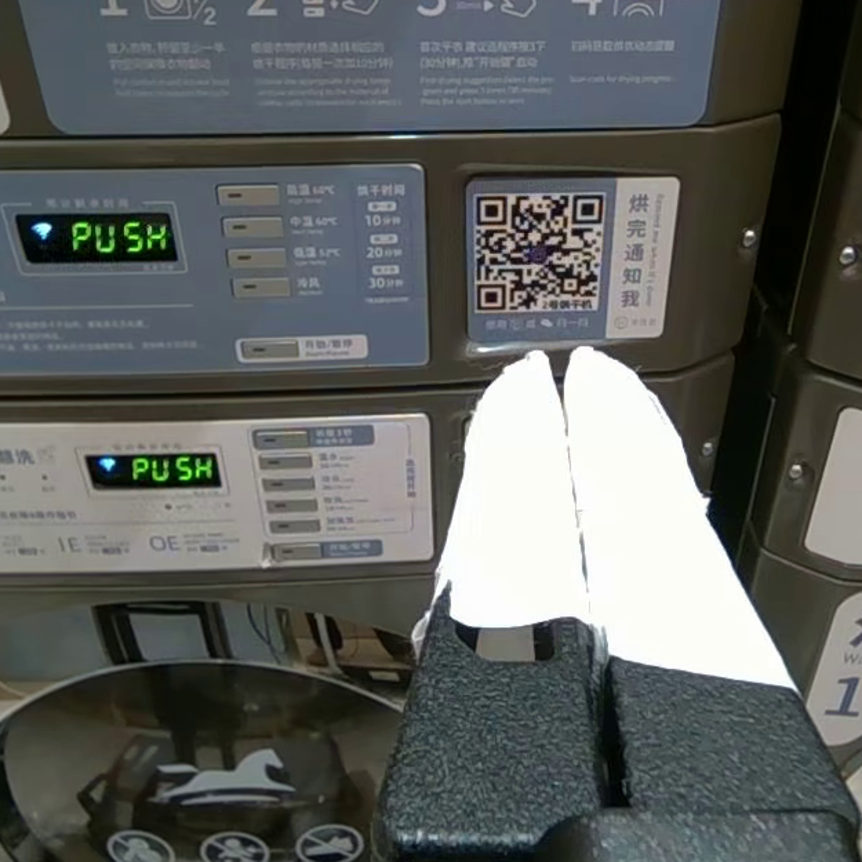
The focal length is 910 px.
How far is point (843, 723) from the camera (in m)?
0.621
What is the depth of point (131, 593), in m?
0.538
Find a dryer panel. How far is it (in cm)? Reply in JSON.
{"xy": [105, 271], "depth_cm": 42.1}
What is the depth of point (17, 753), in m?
0.647
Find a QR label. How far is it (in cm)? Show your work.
Location: (544, 253)
Opposite edges: (467, 265), (671, 263)
Apparent span = sqrt((671 - 467)**2 + (265 - 263)**2) = 204 px
Real span ~ 10.0 cm
Distance from the camera = focal length * real span / apparent span = 910 * 10.0 / 204 = 44.6 cm
